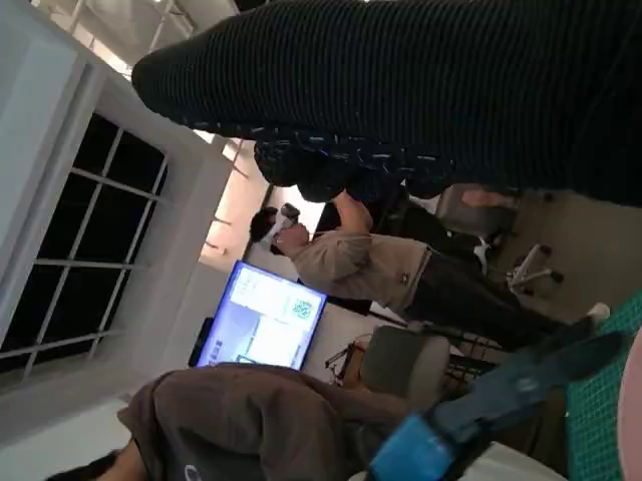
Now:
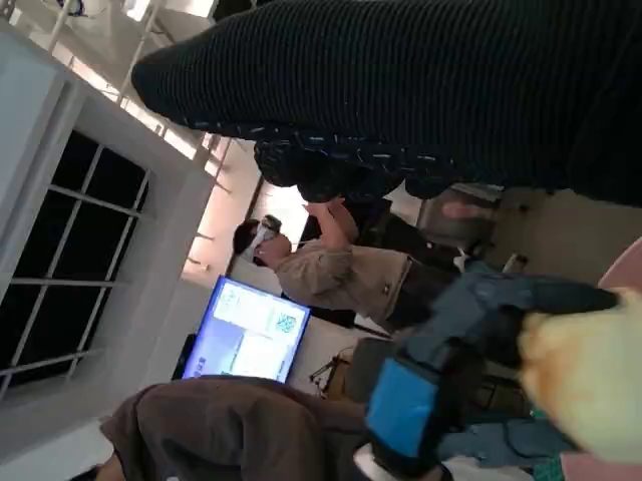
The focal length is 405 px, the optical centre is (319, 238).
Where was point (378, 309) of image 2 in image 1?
[396, 298]
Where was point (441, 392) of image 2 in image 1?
moved
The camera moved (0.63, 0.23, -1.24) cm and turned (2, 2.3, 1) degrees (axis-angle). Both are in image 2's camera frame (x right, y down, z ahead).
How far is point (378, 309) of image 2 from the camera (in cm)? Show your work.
Match in image 1: (396, 298)
Lens distortion: small
Without the rotation = (396, 298) rotated by (-2, -2.3, -1) degrees = (381, 311)
Shift in x = 381 - 378 = 3 px, too small to triangulate
Depth: about 130.4 cm
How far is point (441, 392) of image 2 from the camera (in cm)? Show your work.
Match in image 1: it moved, so can't triangulate
Depth: about 19.5 cm
